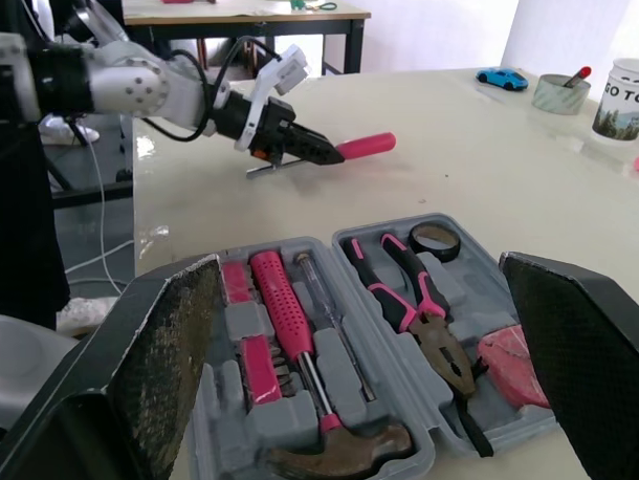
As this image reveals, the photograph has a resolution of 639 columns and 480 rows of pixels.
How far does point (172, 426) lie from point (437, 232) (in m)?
0.325

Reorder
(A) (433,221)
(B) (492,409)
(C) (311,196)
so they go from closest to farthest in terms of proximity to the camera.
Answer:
(B) (492,409) < (A) (433,221) < (C) (311,196)

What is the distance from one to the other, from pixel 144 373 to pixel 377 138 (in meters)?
0.459

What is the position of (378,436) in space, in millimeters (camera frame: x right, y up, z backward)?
(32, -107, -221)

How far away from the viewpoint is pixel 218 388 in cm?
24.4

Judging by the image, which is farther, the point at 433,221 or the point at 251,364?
the point at 433,221

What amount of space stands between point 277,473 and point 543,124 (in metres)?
0.637

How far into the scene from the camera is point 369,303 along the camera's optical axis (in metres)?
0.292

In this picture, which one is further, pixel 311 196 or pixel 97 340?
pixel 311 196

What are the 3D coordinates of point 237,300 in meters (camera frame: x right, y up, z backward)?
(-0.059, -0.043, -0.293)

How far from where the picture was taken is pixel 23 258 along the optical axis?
2.716ft

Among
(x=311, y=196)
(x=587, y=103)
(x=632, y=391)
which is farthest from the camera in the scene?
(x=587, y=103)

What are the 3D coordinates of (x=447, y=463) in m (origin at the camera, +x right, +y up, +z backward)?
(0.071, -0.123, -0.222)

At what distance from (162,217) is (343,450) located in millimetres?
276

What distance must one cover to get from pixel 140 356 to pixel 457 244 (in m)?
0.323

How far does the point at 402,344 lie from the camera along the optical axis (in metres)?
0.267

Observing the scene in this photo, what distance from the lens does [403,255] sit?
332 mm

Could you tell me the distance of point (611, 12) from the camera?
66.9cm

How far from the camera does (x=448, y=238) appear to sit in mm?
358

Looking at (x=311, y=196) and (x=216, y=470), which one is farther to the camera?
(x=311, y=196)

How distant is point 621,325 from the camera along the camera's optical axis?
0.202ft

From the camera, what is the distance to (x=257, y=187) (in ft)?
1.443

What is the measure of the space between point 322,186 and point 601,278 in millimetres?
381
